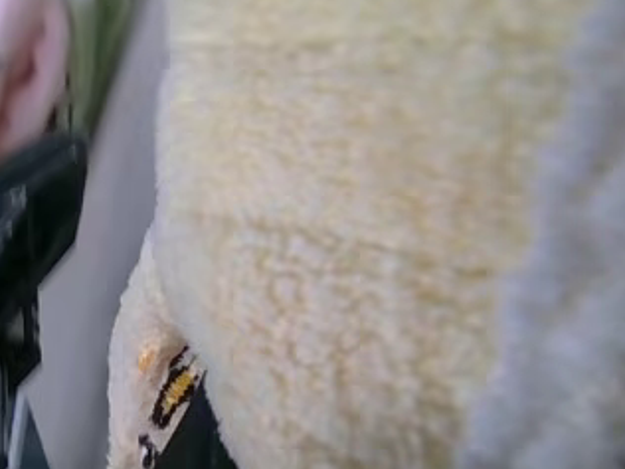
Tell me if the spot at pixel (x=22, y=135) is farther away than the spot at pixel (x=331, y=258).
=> yes
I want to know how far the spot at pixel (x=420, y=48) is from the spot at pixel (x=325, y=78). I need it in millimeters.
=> 9 millimetres
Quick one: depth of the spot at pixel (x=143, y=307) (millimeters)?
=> 119 millimetres
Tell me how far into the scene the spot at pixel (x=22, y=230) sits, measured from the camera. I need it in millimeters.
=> 220 millimetres
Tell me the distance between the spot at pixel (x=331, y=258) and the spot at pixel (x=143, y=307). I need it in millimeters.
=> 65 millimetres
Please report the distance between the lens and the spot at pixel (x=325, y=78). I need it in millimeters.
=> 66 millimetres
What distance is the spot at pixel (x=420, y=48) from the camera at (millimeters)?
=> 69 millimetres
